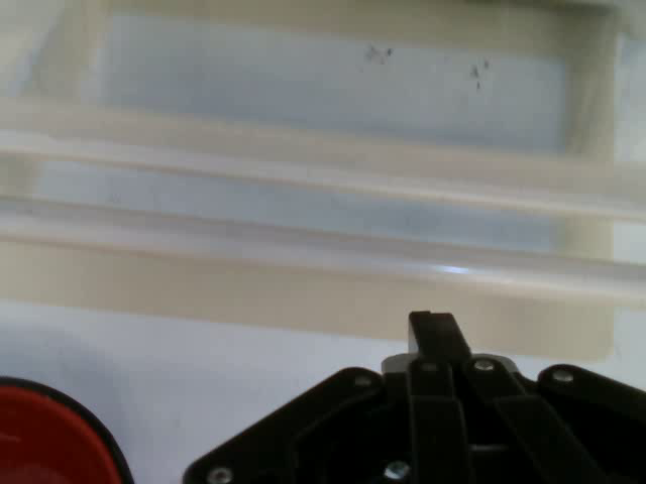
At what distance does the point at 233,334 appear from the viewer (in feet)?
1.220

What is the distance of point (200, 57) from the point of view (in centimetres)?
42.2

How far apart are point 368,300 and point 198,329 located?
106 millimetres

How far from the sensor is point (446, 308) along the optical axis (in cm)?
38.0

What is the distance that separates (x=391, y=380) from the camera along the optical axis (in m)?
0.137

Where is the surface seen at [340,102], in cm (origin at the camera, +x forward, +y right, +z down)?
(41.5, 1.2, -9.5)

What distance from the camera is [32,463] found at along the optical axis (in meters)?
0.350

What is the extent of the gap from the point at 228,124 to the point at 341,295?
0.456ft

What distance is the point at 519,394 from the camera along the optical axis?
0.402ft

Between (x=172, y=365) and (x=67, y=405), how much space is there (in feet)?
0.195

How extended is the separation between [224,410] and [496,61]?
11.53 inches

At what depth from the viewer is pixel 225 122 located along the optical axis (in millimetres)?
411

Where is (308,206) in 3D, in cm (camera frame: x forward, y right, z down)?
(40.0, -1.0, -2.3)

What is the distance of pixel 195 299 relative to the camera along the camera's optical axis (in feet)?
1.237

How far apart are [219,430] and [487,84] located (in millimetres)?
284

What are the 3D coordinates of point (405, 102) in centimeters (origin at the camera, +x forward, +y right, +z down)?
(41.5, 5.5, -9.5)

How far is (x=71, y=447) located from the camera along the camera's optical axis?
34.1cm

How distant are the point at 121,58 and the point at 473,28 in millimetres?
245
